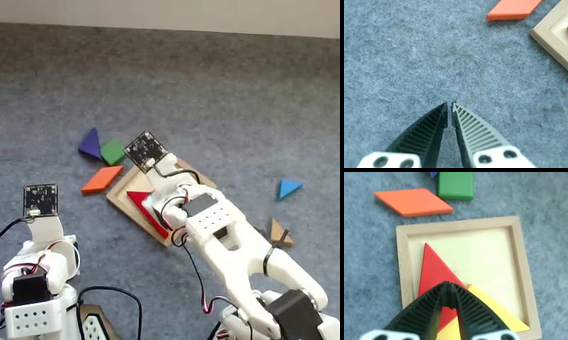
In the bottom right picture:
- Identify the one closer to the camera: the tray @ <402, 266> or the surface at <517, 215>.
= tray @ <402, 266>
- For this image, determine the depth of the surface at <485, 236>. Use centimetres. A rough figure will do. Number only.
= 16
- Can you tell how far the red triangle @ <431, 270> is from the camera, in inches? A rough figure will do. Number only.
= 6
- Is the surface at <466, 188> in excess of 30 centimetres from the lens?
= no
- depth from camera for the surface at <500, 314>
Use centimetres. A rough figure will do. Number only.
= 14
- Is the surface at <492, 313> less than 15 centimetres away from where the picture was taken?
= yes
